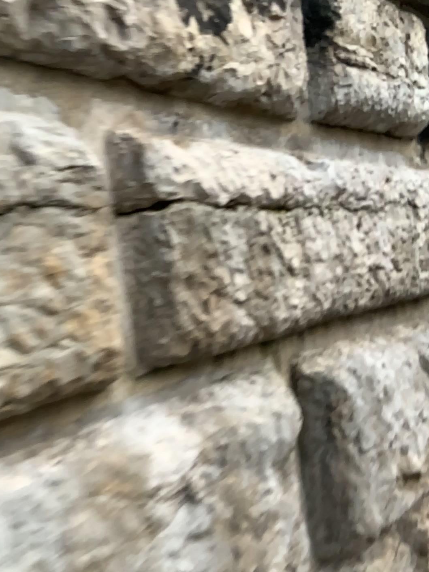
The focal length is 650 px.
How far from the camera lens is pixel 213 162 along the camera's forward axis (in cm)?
105

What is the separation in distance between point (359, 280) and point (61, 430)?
79cm

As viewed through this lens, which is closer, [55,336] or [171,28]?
[55,336]

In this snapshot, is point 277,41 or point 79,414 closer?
point 79,414

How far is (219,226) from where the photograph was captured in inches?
41.0

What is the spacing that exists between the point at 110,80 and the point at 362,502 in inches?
36.5

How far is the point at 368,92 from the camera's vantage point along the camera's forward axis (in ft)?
4.94

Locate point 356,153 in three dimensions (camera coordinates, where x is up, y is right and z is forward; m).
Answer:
(0.32, 0.34, 1.59)

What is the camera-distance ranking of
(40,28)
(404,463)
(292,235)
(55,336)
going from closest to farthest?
(55,336) → (40,28) → (292,235) → (404,463)

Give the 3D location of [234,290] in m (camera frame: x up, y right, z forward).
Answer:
(-0.01, 0.03, 1.06)

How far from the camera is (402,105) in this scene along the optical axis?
5.45 ft

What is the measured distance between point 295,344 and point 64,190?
68 centimetres

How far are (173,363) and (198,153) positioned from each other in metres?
0.33

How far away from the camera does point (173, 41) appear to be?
3.31 feet

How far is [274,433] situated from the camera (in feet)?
3.71

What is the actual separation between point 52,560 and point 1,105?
55 centimetres

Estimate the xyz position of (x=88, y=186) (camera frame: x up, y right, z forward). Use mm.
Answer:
(127, -162, 842)

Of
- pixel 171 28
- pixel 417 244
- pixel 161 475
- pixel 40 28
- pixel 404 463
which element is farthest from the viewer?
pixel 417 244

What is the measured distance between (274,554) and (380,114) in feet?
3.38

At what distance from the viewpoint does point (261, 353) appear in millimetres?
1237

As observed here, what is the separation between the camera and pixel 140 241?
946 millimetres

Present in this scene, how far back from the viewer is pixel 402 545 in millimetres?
1516

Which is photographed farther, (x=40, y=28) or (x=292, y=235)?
(x=292, y=235)
